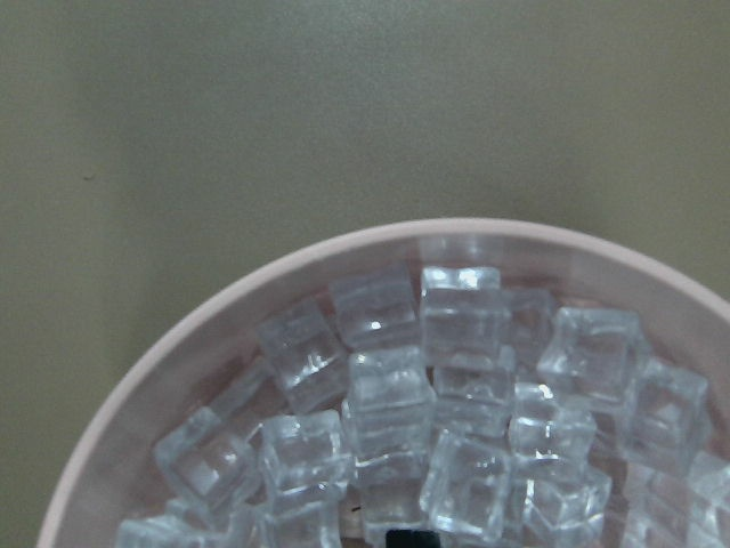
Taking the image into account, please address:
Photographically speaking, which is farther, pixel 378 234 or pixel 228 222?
pixel 228 222

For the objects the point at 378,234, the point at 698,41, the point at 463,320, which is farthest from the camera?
the point at 698,41

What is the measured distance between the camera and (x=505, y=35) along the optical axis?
0.217 metres

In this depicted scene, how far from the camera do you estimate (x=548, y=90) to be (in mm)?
217

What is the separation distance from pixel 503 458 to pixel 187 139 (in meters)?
0.171

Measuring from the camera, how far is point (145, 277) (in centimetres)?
21.9

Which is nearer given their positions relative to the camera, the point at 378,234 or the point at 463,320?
the point at 378,234

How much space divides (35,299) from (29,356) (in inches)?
0.94

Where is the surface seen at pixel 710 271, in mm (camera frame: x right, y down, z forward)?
(142, -1, 218)

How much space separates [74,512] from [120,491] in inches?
0.65

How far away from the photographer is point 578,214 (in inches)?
8.52

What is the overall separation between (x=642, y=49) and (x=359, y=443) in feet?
0.633

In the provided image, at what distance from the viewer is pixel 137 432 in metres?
0.136

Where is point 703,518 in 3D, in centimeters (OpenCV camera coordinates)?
(9.1, 6.7, 14.2)

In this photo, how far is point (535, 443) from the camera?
0.520 feet

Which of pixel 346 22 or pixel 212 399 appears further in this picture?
pixel 346 22

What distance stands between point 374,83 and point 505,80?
0.054 metres

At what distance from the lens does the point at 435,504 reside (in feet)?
0.518

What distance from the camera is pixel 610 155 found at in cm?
21.6

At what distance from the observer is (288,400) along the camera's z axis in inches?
6.31

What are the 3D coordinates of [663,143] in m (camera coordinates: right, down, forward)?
(0.122, -0.053, 0.216)

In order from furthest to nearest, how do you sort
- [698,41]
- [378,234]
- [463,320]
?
[698,41]
[463,320]
[378,234]
